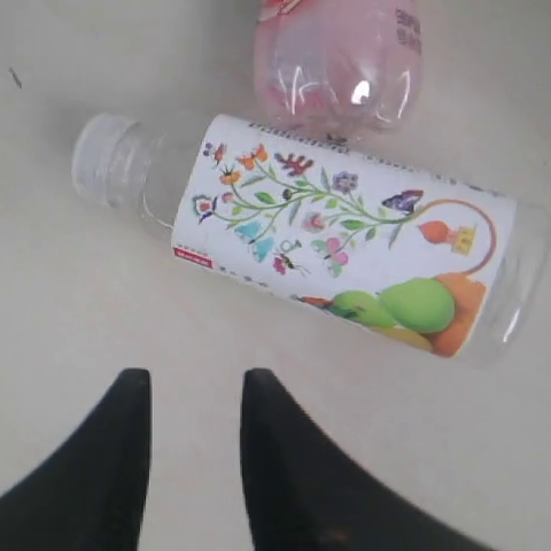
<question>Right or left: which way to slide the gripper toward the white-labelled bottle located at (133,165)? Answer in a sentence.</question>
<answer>With respect to the fingers, the white-labelled bottle located at (133,165) is located on the left.</answer>
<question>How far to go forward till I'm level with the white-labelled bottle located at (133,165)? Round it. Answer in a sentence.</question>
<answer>Along the tool axis, the white-labelled bottle located at (133,165) sits beyond the tool tip by 14 cm.</answer>
